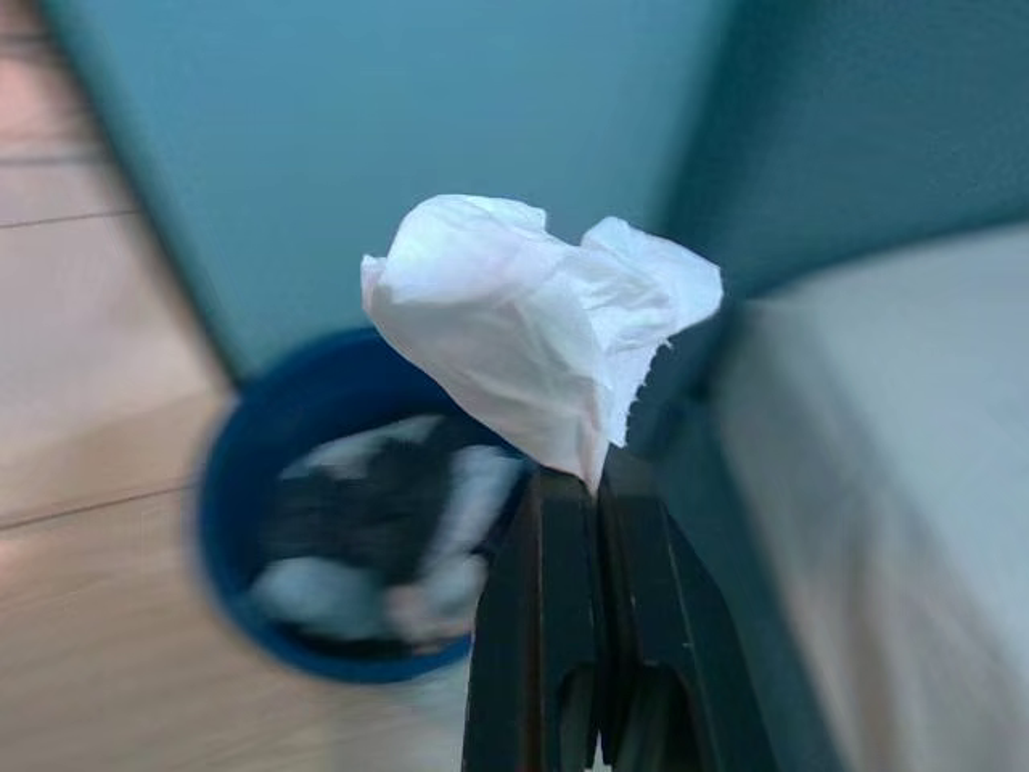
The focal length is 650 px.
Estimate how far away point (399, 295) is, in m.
0.101
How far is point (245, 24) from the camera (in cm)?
36.6
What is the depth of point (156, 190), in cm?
44.1
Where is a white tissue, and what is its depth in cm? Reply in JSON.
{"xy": [541, 330], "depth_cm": 9.3}
